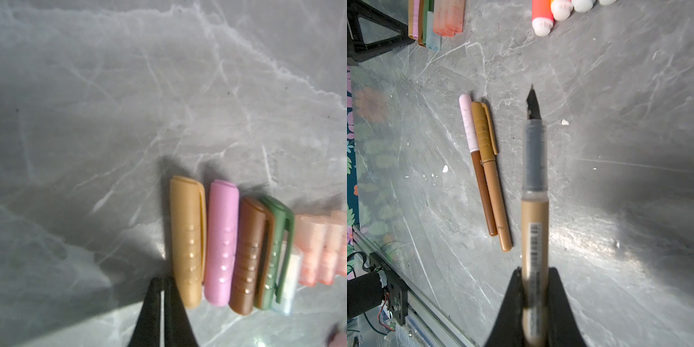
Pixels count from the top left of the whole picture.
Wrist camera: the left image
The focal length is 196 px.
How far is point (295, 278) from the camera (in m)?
0.105
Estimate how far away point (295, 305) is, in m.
0.137
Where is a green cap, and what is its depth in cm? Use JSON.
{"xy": [275, 213], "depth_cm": 9.2}
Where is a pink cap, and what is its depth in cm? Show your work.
Position in the image: (221, 243)
Opposite edges: (217, 305), (225, 181)
Span in pixels = √((225 − 217)² + (305 − 181)²) = 124 px
True span ≈ 5.7 cm
Distance from the camera = focal length × true span / span in pixels = 196 × 5.7 / 124 = 9.0 cm
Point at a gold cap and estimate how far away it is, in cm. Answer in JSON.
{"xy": [187, 240], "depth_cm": 8.5}
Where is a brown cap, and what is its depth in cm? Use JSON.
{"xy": [248, 249], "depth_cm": 9.3}
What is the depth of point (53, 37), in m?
0.066
